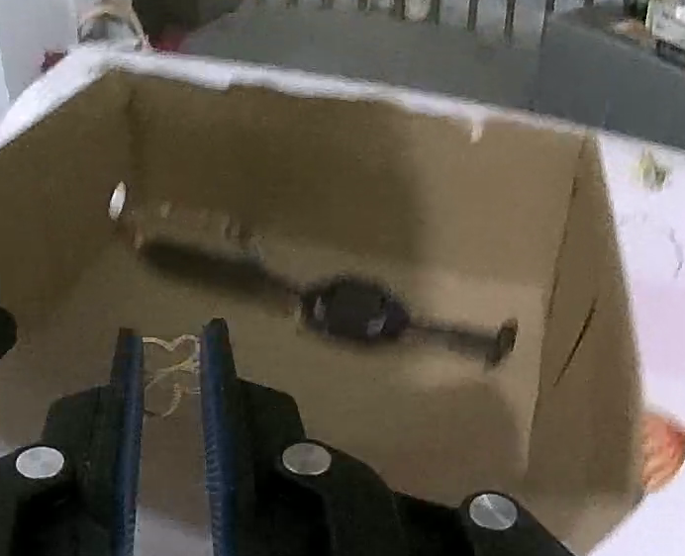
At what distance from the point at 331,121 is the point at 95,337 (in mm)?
186

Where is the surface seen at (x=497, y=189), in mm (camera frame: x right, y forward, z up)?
(93, 349, 49)

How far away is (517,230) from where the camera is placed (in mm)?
362

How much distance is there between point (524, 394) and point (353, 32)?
202.5 cm

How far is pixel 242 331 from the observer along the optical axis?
342mm

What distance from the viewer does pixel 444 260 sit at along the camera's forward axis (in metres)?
0.389

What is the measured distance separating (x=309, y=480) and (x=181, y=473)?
0.700 feet

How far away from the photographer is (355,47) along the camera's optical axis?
1.993 metres

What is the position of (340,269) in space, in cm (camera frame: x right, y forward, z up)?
(-0.2, 39.2, 0.5)

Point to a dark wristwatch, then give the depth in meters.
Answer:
(344, 310), 0.347 meters

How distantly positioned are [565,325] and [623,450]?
0.444ft

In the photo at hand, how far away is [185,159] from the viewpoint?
388 millimetres

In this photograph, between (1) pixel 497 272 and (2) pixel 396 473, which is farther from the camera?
(1) pixel 497 272

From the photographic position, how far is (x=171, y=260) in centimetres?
37.5

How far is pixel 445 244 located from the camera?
381mm

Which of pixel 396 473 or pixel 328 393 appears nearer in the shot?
pixel 396 473

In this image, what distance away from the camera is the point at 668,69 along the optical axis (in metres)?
0.975

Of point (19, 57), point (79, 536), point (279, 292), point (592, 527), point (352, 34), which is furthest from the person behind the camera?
point (352, 34)
